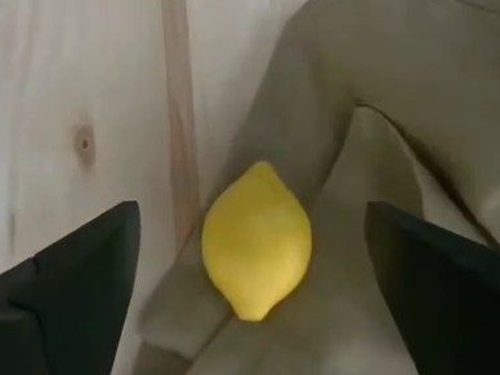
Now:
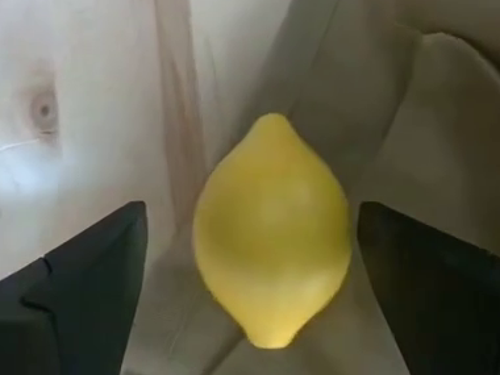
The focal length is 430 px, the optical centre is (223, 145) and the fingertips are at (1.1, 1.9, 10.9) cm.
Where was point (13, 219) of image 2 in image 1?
[56, 221]
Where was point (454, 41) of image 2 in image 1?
[375, 114]
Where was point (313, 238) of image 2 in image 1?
[286, 246]
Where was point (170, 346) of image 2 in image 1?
[181, 323]
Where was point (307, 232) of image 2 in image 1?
[282, 241]
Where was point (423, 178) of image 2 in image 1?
[355, 205]
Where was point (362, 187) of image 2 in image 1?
[313, 210]
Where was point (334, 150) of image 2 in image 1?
[293, 182]
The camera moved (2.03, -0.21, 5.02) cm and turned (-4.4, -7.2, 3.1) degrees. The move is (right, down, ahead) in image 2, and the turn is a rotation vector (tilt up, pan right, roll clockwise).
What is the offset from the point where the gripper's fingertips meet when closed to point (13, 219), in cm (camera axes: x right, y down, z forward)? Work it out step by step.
Same point in image 1: (56, 221)
Lens distortion: small
Without the rotation = (56, 221) rotated by (4.4, 7.2, -3.1) degrees = (120, 192)
Shift in x = 120 - 13 = 107 px
Pixels from centre = 120 - 223 = -103 px
Depth = (focal length * move right - pixels from centre * move ahead) / shift = (430 * 2.03 - (-103) * 5.02) / 107 = (872.9 - (-517.06)) / 107 = 1389.96 / 107 = 13.0 cm
Right of the camera = (x - centre x) * depth / focal length = (13 - 223) * 13.0 / 430 = -6.3 cm
Down from the camera = (y - centre y) * depth / focal length = (219 - 145) * 13.0 / 430 = 2.2 cm
From the fingertips = (right, down, depth) - fingertips = (-6.3, 2.2, 13.0) - (1.1, 1.9, 10.9) = (-7.4, 0.3, 2.1) cm
Would the fingertips close on that exact spot? no
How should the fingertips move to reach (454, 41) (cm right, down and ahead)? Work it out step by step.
Same point in image 1: (375, 114)
Lens distortion: small
Without the rotation = (375, 114) rotated by (4.4, 7.2, -3.1) degrees = (438, 68)
Shift in y = 68 - 41 = 27 px
Pixels from centre = 68 - 145 = -77 px
Depth = (focal length * move down - pixels from centre * move ahead) / shift = (430 * (-0.21) - (-77) * 5.02) / 27 = (-90.3 - (-386.54)) / 27 = 296.24 / 27 = 11.0 cm
Right of the camera = (x - centre x) * depth / focal length = (454 - 223) * 11.0 / 430 = 5.9 cm
Down from the camera = (y - centre y) * depth / focal length = (41 - 145) * 11.0 / 430 = -2.7 cm
From the fingertips = (right, down, depth) - fingertips = (5.9, -2.7, 11.0) - (1.1, 1.9, 10.9) = (4.8, -4.6, 0.1) cm
Would the fingertips close on that exact spot? no
